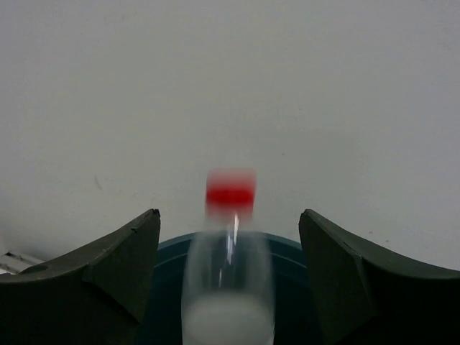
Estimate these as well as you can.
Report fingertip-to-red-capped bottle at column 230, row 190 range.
22.8cm
